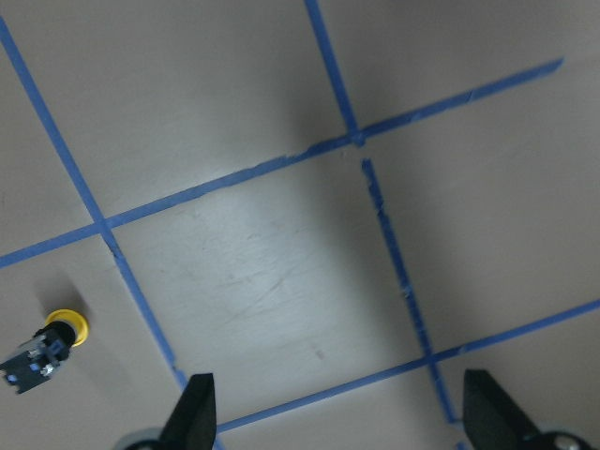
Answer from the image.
I wonder if the surface at (342, 284) is further away from the camera than the surface at (102, 63). Return JSON.
=> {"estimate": true}
I wonder if the surface at (364, 144) is further away from the camera than the surface at (399, 387). Return JSON.
=> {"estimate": false}
Does the gap between the lens and the surface at (541, 173) exceed 70 centimeters? Return JSON.
=> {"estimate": false}
How much is the distance from the surface at (217, 235) to the surface at (364, 144), in centimeters? Return JSON.
=> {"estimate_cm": 15.5}
Determine the distance from the surface at (399, 387) to the surface at (583, 325). Answer in centimeters. Return JSON.
=> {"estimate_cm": 19.6}
Report the depth value at the surface at (583, 325). Answer in centimeters. Return JSON.
=> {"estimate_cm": 43.8}
How far are the surface at (342, 284) and the surface at (541, 173) from each other, in centimeters? Return JSON.
=> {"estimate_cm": 20.7}
depth of the surface at (217, 235)
Answer in centimeters. Return JSON.
=> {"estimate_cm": 39.8}
